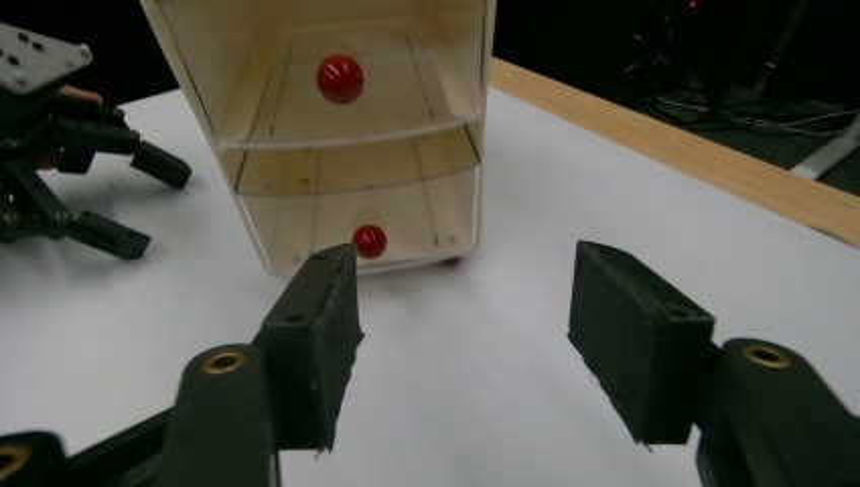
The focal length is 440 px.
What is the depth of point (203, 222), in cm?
32.4
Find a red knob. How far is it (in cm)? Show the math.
Position in the image: (339, 72)
Endpoints: (339, 55), (339, 104)
Apparent size = 104 − 55 = 49 px
Actual size ≈ 1.7 cm
Distance = focal length × actual size ÷ apparent size = 440 × 1.7 ÷ 49 = 15.3 cm
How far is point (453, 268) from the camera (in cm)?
27.9
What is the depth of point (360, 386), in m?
0.22
